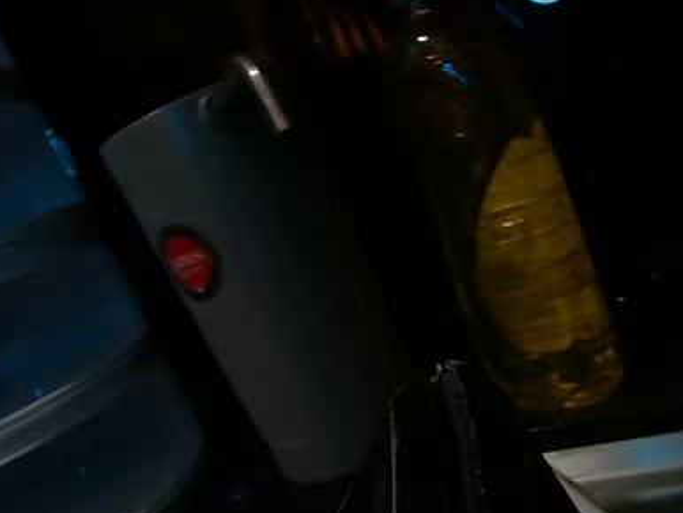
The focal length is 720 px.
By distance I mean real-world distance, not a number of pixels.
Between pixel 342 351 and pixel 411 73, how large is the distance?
16.6 cm

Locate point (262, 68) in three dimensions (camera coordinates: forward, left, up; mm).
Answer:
(309, 33, 80)

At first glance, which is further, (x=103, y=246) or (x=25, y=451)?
(x=103, y=246)

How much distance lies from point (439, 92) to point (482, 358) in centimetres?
17.0

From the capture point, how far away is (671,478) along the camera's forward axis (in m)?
0.35

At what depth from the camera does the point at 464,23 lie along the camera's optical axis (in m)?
0.39

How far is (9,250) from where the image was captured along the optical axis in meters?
0.46

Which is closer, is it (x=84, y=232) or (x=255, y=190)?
(x=255, y=190)

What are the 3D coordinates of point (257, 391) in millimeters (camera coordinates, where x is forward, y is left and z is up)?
(449, 52, -84)

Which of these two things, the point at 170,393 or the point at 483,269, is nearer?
the point at 483,269

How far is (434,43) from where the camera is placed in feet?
1.28

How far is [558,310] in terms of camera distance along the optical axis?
1.339 feet

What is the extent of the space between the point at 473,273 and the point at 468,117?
96mm

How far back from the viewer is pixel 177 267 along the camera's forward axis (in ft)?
1.43

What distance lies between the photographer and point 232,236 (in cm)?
41.4

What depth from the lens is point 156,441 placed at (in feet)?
1.90

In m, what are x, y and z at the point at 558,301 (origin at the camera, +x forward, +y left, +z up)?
(0.407, -0.125, -0.025)

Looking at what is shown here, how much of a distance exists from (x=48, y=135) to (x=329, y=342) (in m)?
0.28

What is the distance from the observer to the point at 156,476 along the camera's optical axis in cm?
53.1

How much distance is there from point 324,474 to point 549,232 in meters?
0.20

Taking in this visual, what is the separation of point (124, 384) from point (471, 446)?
45.5 centimetres
